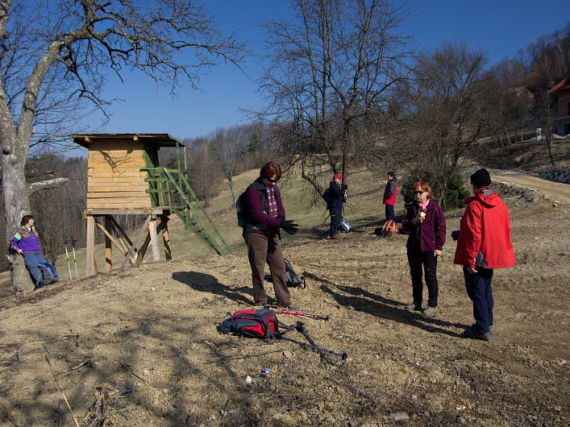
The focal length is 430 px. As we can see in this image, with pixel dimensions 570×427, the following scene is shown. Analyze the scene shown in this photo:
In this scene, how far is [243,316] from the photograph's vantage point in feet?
16.3

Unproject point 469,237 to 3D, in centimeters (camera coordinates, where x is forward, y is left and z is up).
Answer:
(491, -212, -27)

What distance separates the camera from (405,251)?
9920 mm

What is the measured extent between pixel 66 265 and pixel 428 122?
84.6 ft

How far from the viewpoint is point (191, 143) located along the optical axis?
7660 cm

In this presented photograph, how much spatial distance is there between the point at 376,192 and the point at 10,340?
91.1 feet

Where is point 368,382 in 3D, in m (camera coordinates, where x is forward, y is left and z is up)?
(3.85, -0.75, -1.52)

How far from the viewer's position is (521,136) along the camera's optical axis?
46000mm

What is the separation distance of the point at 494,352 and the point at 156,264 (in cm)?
690

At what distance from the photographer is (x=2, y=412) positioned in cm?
341

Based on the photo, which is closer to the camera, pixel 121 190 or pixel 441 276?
pixel 441 276

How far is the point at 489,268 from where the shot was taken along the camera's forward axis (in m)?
4.84

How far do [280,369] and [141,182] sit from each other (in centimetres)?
843

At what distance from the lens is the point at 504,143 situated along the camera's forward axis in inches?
1747

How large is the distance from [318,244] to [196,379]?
889 centimetres

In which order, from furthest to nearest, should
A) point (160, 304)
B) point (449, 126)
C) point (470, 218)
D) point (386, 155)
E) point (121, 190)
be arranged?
point (449, 126), point (386, 155), point (121, 190), point (160, 304), point (470, 218)

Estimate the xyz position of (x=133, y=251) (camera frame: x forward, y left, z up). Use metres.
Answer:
(12.28, 4.37, -1.10)

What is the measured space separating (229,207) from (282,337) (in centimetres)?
4035

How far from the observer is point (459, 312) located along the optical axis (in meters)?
6.07

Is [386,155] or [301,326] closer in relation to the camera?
[301,326]

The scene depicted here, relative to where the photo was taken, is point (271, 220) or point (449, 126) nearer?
point (271, 220)

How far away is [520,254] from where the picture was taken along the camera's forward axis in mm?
8774

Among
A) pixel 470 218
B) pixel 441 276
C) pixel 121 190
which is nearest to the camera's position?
pixel 470 218
